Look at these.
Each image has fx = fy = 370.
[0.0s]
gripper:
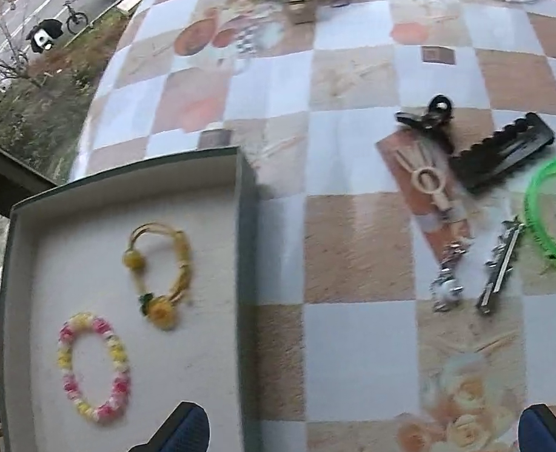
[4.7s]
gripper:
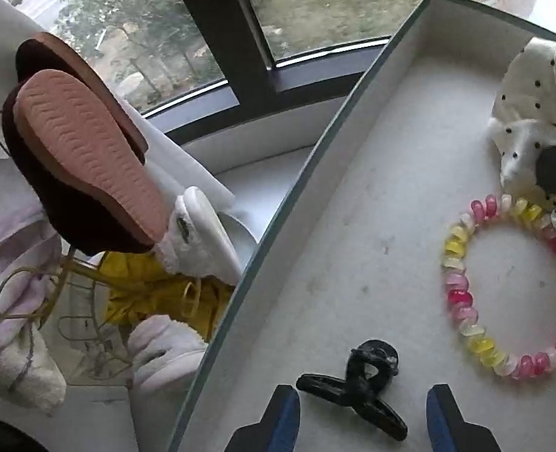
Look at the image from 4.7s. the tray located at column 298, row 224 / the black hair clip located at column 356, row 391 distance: 65 millimeters
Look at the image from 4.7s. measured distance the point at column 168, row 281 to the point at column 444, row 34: 657 millimeters
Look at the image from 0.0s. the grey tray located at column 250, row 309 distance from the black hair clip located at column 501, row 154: 181 millimeters
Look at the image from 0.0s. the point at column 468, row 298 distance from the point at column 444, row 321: 20 millimeters
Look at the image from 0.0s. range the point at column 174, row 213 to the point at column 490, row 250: 201 millimeters
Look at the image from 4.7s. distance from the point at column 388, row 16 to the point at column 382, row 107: 1580 millimeters
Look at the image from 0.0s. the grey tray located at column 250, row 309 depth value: 205 millimeters
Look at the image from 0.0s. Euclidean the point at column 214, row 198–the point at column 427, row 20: 225 millimeters
